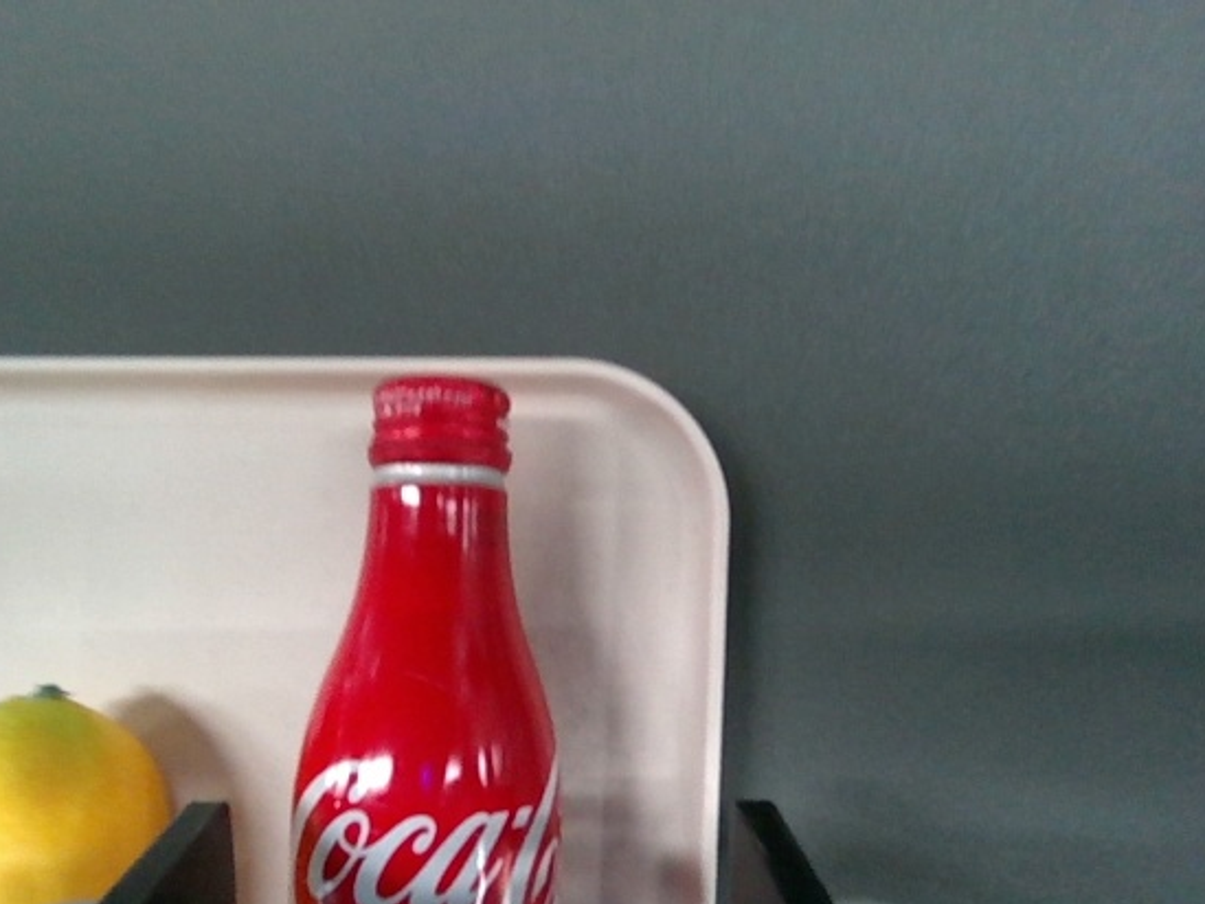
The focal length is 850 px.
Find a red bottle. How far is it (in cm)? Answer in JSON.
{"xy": [424, 801], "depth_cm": 14.1}
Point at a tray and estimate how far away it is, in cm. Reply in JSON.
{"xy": [132, 532], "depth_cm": 20.7}
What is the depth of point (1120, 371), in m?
0.19
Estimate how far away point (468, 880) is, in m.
0.14
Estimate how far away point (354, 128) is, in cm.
21.2
